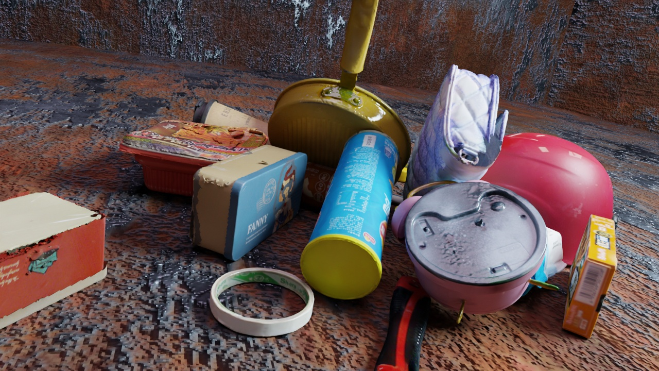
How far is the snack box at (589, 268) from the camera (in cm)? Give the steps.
Edge pixels: (610, 218), (569, 331)
Actual size parallel to the image plane ≈ 12.1 cm
Apparent size = √((610 - 569)² + (331 - 218)²) = 120 px
Focal length ≈ 470 px
Distance from the camera = focal length · actual size / apparent size = 470 · 12.1 / 120 = 47.4 cm
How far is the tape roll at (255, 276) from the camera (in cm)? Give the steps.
Edge pixels: (210, 295), (313, 309)
Actual size parallel to the image plane ≈ 8.7 cm
Apparent size = √((313 - 210)² + (309 - 295)²) = 104 px
Distance from the camera = focal length · actual size / apparent size = 470 · 8.7 / 104 = 39.3 cm
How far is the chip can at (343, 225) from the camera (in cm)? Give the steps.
Edge pixels: (362, 130), (336, 299)
Actual size parallel to the image plane ≈ 17.7 cm
Apparent size = √((362 - 336)² + (299 - 130)²) = 171 px
Distance from the camera = focal length · actual size / apparent size = 470 · 17.7 / 171 = 48.6 cm
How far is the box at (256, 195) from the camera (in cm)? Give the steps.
Edge pixels: (191, 202), (300, 202)
Actual size parallel to the image plane ≈ 11.9 cm
Apparent size = 300 - 191 = 109 px
Distance from the camera = focal length · actual size / apparent size = 470 · 11.9 / 109 = 51.3 cm
